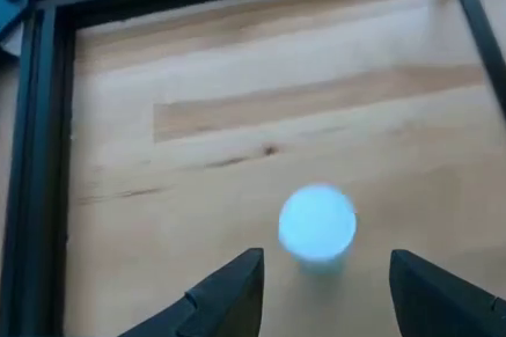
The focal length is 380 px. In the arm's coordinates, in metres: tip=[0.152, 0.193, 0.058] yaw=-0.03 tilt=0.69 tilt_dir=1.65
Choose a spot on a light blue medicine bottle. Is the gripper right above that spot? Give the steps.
Light blue medicine bottle: at (316, 222)
Spot straight below the gripper: (335, 293)
Error right in the image ≈ -0.006 m
Error up in the image ≈ 0.022 m
Image right, in the arm's axes = (cos(yaw), sin(yaw)) = (cos(-0.03), sin(-0.03)) = (1.000, -0.030)
Image up, in the arm's axes = (-sin(yaw), cos(yaw)) = (0.030, 1.000)
Move = error right * image right + error up * image up = -0.006 * (1.000, -0.030) + 0.022 * (0.030, 1.000) = (-0.005, 0.022) m
Goal = tip + move = (0.152, 0.193) + (-0.005, 0.022) = (0.147, 0.215) m
Distance to move = sqrt((-0.005)^2 + 0.022^2) = 0.023 m
Lined up (within 0.02 m)? 0.023 >= 0.02, so no
